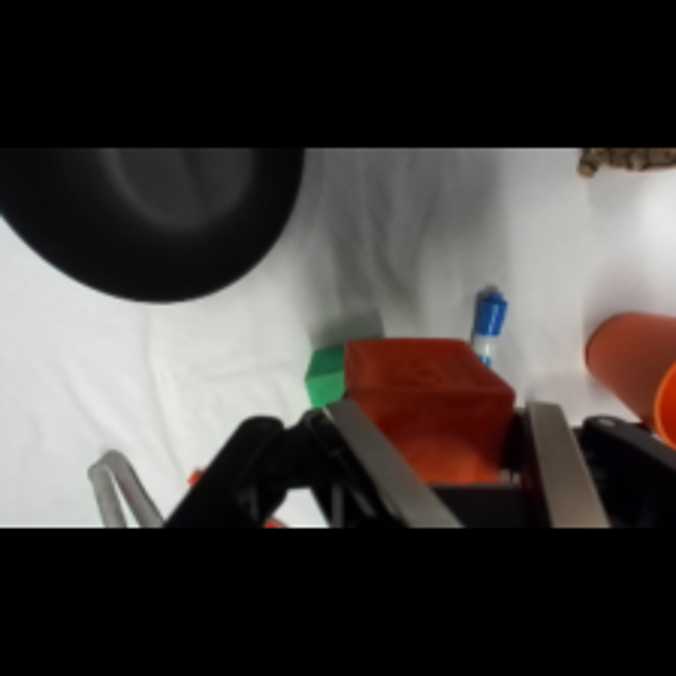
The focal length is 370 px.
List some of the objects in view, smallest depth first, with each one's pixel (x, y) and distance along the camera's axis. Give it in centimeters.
red plastic object: [442, 405], 11.7 cm
orange cup: [635, 357], 22.4 cm
green block: [324, 381], 23.5 cm
black bowl: [137, 224], 24.8 cm
blue marker: [493, 309], 25.2 cm

